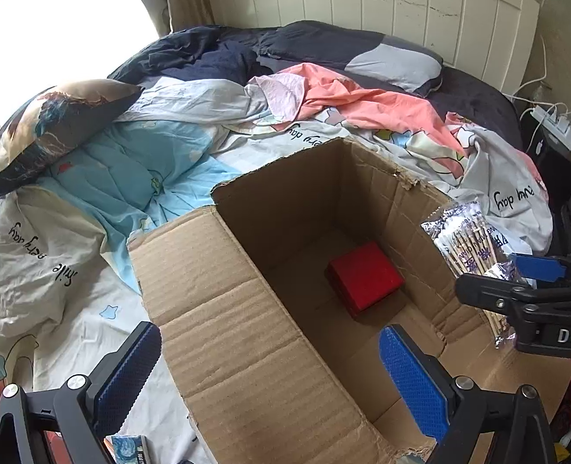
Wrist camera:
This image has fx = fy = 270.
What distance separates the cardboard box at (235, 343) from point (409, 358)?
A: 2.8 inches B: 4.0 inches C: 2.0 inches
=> B: 4.0 inches
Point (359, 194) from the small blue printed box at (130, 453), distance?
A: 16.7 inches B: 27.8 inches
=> A: 16.7 inches
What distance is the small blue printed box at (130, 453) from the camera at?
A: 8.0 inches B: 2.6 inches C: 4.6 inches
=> A: 8.0 inches
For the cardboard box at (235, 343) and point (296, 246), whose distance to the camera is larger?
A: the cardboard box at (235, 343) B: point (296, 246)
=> B: point (296, 246)
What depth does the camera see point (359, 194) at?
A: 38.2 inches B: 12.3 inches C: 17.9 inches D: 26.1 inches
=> B: 12.3 inches
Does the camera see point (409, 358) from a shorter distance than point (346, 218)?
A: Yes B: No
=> A: Yes
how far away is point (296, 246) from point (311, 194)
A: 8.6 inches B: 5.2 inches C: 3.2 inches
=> C: 3.2 inches
